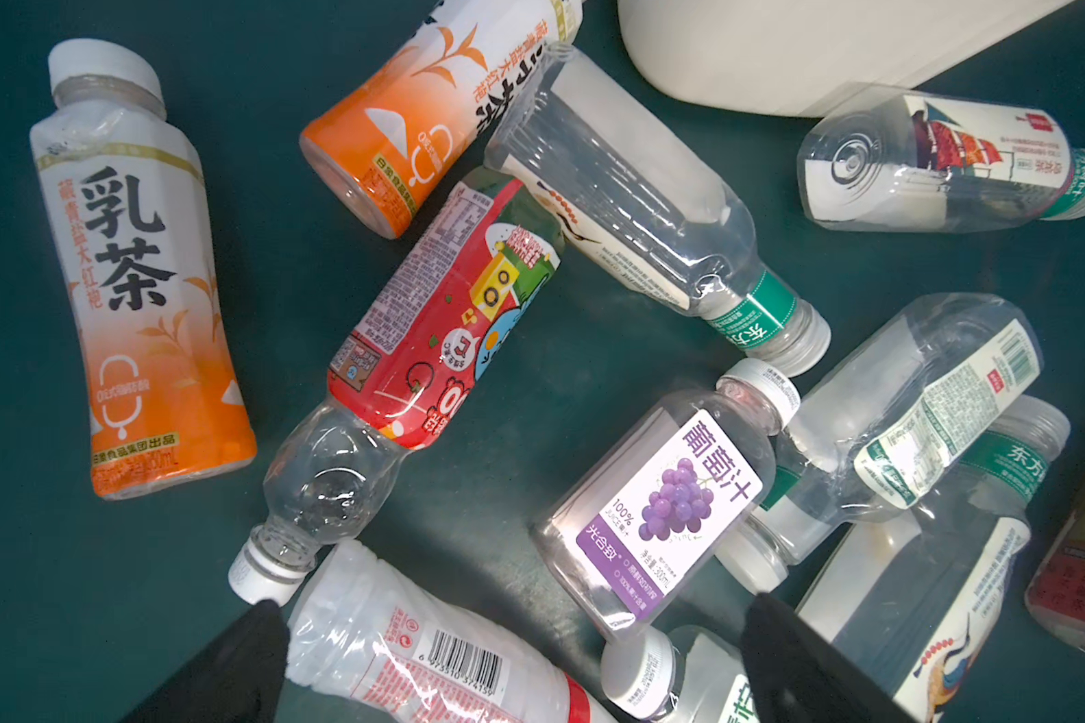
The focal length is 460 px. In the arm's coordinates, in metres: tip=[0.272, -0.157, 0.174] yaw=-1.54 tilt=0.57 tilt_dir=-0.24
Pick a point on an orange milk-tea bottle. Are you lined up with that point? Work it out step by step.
Orange milk-tea bottle: at (116, 162)
Going straight down, the gripper lands at: (457, 469)
Gap right in the picture ≈ -0.144 m
Gap up in the picture ≈ 0.130 m
Picture right, in the arm's axes = (cos(yaw), sin(yaw)) = (cos(-1.54), sin(-1.54)) = (0.031, -1.000)
Picture up, in the arm's axes = (-sin(yaw), cos(yaw)) = (1.000, 0.031)
Move = gap right × picture right + gap up × picture up = -0.144 × (0.031, -1.000) + 0.130 × (1.000, 0.031) = (0.126, 0.148) m
Target = tip + move = (0.272, -0.157) + (0.126, 0.148) = (0.398, -0.009) m
Length of the move = √(0.126² + 0.148²) = 0.194 m
Lined up (within 0.02 m)? 0.194 ≥ 0.02, so no
